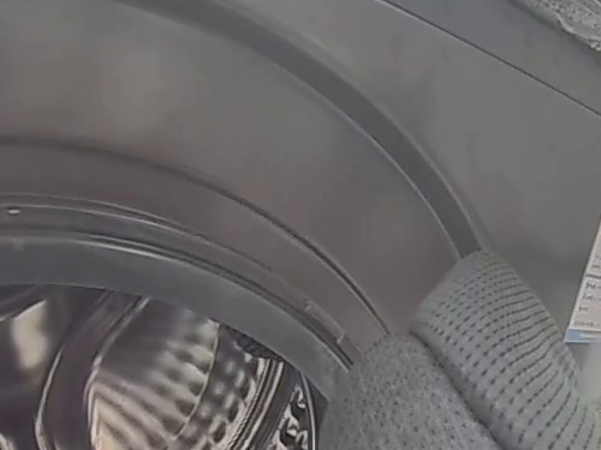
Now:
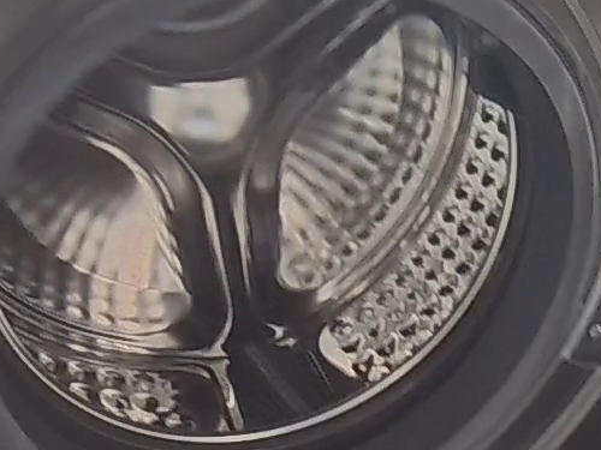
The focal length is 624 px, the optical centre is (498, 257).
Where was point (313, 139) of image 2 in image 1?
[123, 368]
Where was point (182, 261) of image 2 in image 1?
out of view
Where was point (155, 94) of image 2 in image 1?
out of view
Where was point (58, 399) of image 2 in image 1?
out of view
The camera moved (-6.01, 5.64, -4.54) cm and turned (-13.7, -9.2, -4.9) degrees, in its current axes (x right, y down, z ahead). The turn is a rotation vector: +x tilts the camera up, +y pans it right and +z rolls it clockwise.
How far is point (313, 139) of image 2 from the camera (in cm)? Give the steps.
Same point in image 1: (123, 368)
Lens distortion: too large to triangulate
Depth by eye ~ 54.8 cm
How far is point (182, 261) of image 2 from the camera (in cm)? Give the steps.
Same point in image 1: out of view, so can't triangulate
Depth by eye ~ 53.0 cm
